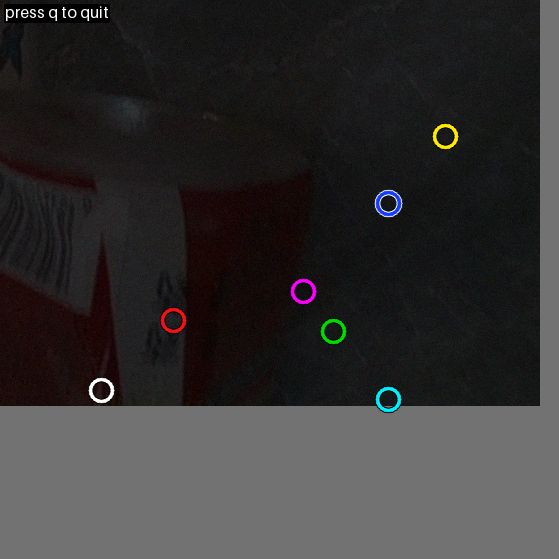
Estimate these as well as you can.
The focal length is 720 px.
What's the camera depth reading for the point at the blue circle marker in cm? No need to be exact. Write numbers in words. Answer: sixteen centimetres
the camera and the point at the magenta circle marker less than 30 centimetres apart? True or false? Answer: true
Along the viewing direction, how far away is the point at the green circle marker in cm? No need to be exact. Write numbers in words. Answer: seventeen centimetres
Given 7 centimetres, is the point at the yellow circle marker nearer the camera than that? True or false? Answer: false
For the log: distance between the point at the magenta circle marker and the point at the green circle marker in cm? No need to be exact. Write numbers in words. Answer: one centimetre
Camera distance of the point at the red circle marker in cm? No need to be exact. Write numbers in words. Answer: eleven centimetres
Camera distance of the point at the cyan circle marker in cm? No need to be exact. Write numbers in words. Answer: sixteen centimetres
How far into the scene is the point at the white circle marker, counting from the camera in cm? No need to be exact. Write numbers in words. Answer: eleven centimetres
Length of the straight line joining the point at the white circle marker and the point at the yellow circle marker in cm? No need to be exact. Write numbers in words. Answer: nine centimetres
